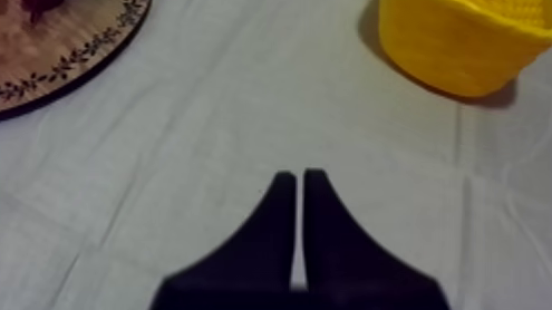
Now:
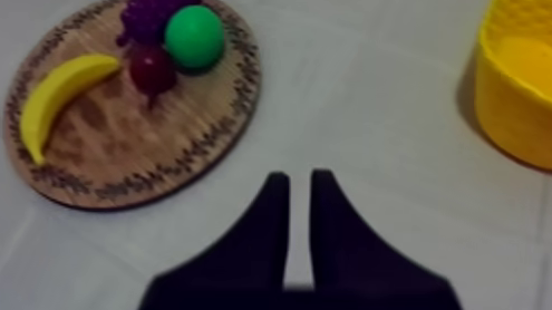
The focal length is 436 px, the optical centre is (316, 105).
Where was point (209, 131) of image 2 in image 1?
[91, 41]
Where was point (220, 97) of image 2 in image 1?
[107, 12]
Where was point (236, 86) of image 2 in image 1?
[126, 2]
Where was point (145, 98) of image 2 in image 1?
[29, 14]
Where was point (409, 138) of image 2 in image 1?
[308, 59]
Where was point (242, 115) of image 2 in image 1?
[128, 26]
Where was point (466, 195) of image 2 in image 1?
[373, 116]
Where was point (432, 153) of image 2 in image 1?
[333, 74]
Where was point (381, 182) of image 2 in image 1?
[277, 97]
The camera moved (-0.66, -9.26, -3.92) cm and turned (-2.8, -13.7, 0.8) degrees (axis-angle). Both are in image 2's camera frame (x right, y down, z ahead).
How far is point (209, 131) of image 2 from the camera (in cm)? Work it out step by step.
Match in image 1: (91, 41)
Lens distortion: too large to triangulate
Depth ≈ 39.9 cm
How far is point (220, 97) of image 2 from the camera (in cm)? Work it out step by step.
Match in image 1: (107, 12)
Lens distortion: too large to triangulate
Depth ≈ 42.5 cm
